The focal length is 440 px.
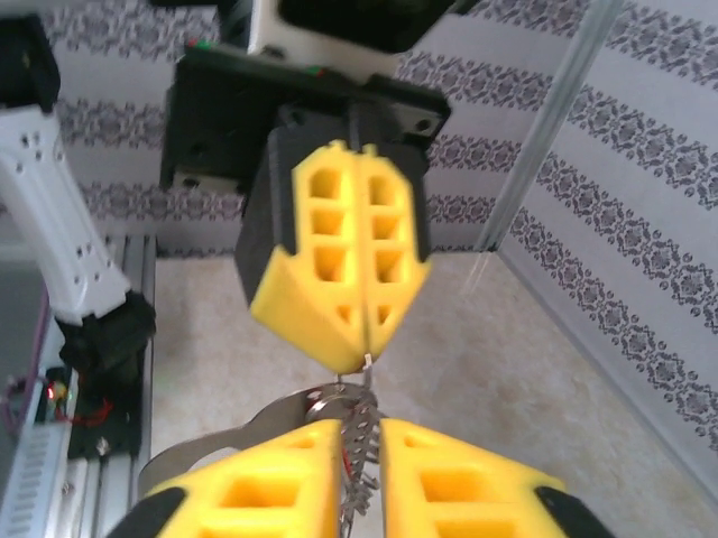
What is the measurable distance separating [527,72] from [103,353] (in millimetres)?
809

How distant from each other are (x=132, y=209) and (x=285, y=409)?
0.72m

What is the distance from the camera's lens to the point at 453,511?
0.06 meters

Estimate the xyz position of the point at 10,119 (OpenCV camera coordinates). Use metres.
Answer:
(-0.280, -0.124, 0.351)

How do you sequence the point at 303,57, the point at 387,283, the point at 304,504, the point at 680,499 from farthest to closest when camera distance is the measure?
the point at 680,499
the point at 303,57
the point at 387,283
the point at 304,504

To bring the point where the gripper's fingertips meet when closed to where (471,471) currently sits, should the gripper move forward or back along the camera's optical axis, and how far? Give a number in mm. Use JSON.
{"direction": "back", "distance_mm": 23}

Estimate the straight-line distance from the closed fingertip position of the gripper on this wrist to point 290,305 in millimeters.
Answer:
45

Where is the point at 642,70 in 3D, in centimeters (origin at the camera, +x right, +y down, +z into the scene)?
(46.5, -33.5, 71.7)

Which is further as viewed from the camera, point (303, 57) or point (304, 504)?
point (303, 57)

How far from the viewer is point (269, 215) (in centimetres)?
12.1

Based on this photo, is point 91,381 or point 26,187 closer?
point 26,187

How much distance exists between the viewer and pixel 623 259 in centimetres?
76.0

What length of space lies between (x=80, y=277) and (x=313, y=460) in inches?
17.10

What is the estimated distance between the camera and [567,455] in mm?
618

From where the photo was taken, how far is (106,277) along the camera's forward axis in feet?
1.45

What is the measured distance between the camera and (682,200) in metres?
0.67

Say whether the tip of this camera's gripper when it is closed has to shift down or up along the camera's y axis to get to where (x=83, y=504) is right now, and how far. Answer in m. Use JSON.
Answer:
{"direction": "down", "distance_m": 0.200}

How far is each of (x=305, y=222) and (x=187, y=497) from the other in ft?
0.25

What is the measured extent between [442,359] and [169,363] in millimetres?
407

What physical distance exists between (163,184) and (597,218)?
2.687ft

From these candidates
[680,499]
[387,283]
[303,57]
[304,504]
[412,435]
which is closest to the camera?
[304,504]

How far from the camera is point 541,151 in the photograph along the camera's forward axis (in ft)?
2.97

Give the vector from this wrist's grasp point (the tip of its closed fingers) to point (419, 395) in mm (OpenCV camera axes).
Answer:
(87, 142, 551)

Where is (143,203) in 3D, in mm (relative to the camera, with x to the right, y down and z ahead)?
(-364, -119, 739)

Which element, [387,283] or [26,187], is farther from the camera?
[26,187]

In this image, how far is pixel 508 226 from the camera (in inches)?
39.97

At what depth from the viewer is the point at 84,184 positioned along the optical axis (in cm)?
68.9
